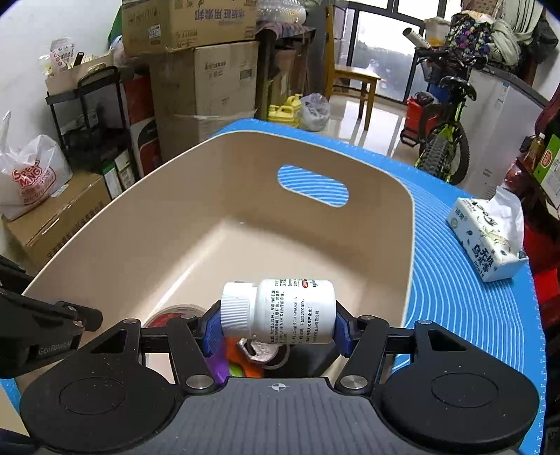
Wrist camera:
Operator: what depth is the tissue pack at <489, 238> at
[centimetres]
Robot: About 28.0 cm
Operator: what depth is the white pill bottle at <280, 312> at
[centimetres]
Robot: About 11.2 cm
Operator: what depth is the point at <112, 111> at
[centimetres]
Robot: About 78.7 cm
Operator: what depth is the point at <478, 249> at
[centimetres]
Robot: About 29.9 cm
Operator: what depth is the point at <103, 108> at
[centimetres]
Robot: About 79.5 cm
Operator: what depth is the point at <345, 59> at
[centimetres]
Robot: About 229.4 cm
